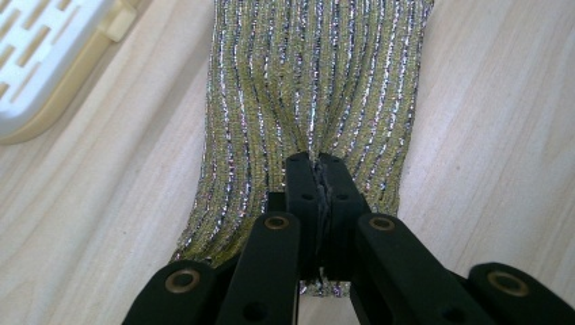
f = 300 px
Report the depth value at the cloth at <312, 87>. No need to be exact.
Around 12 cm.

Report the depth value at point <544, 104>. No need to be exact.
Around 13 cm.

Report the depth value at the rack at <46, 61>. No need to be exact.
Around 13 cm.

